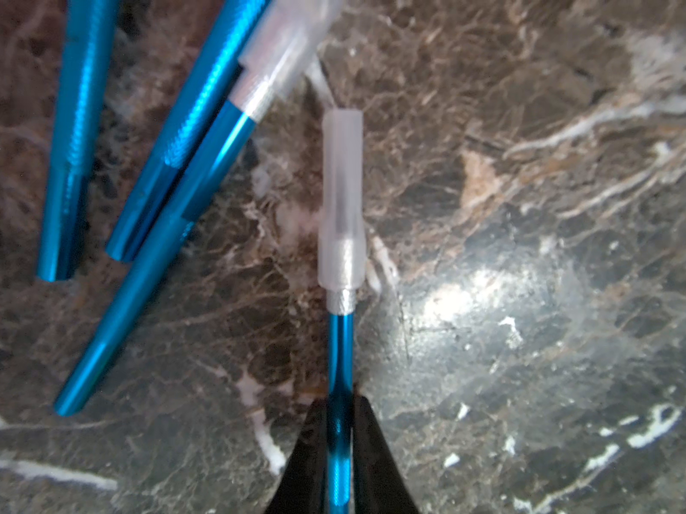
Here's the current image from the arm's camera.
In the camera picture, the jaws need to travel toward the blue carving knife at <341, 351> by going up.
